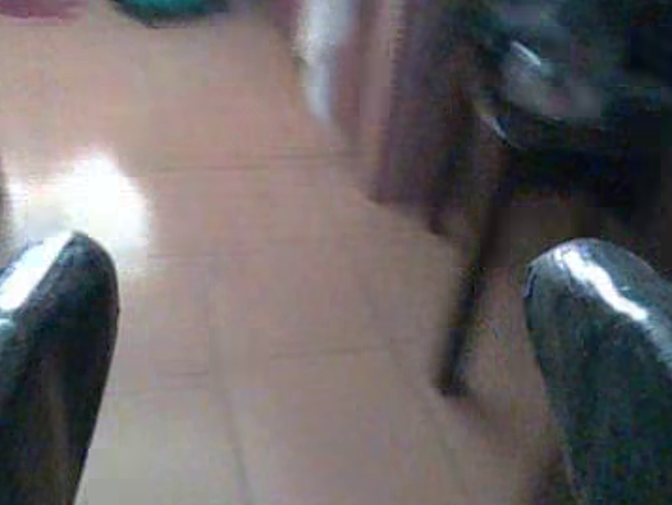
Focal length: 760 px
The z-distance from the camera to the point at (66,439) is 82 millimeters.
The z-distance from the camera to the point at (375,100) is 1306 millimeters.
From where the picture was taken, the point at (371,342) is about 1082 millimeters away.
